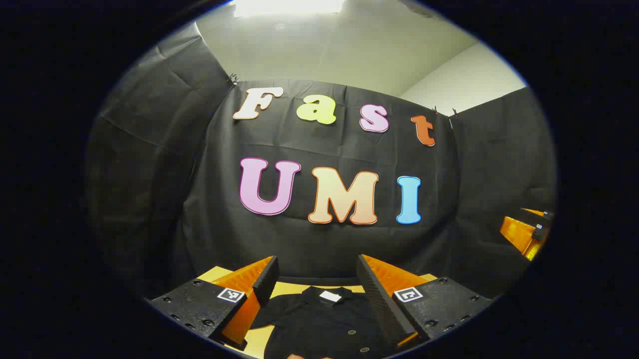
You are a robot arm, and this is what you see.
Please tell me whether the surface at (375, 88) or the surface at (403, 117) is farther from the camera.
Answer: the surface at (375, 88)
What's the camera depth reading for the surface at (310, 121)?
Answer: 77.8 cm
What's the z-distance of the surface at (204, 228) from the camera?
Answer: 64.0 cm
